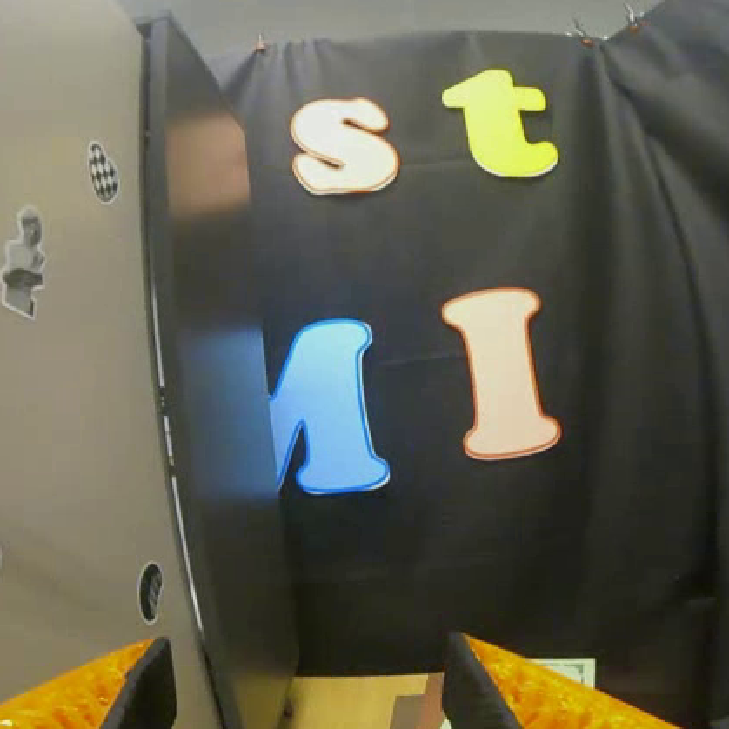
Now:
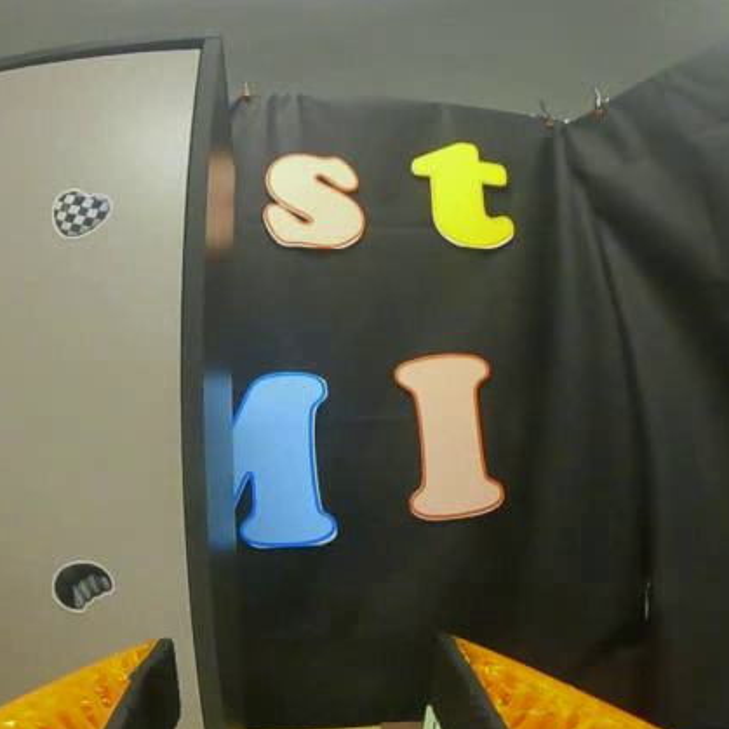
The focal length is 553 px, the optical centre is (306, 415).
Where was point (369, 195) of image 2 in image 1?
[401, 133]
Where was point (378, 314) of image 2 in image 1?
[420, 252]
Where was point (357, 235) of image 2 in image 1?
[391, 175]
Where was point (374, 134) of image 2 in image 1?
[400, 71]
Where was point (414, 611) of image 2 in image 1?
[474, 554]
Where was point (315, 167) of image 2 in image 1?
[341, 111]
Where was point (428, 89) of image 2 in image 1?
[454, 17]
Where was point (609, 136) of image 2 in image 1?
[649, 51]
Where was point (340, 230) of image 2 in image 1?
[373, 172]
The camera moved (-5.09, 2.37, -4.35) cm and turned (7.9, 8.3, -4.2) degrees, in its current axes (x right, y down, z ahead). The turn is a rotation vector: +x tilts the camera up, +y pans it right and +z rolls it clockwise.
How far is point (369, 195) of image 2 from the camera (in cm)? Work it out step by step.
Same point in image 1: (401, 133)
Lens distortion: too large to triangulate
Depth ≈ 93.6 cm
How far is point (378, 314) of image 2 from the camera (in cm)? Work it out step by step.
Same point in image 1: (420, 252)
Lens distortion: too large to triangulate
Depth ≈ 90.3 cm
